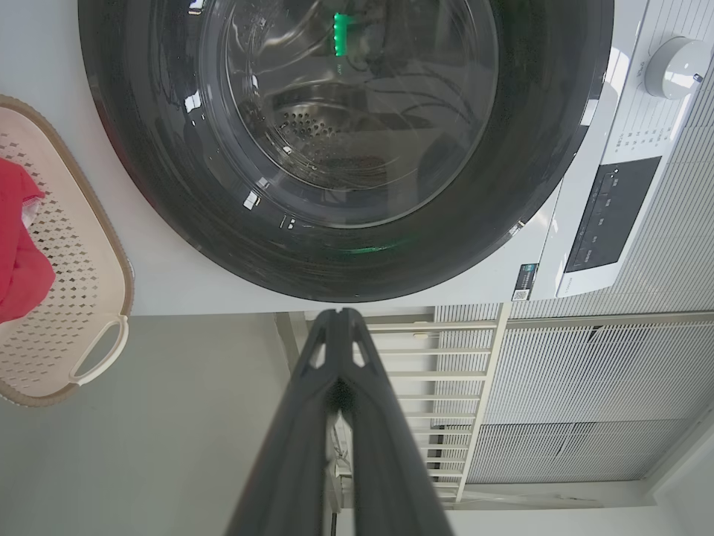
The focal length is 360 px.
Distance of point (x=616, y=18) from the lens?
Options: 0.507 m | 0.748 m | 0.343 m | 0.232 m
0.343 m
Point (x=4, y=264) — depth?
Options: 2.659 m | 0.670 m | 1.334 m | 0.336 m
0.336 m
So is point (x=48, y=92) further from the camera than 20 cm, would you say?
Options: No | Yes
Yes
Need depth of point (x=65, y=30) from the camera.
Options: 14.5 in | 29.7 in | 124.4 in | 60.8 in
14.5 in
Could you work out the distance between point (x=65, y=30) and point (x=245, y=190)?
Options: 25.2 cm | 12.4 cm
25.2 cm
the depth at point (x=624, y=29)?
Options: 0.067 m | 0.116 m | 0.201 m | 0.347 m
0.347 m
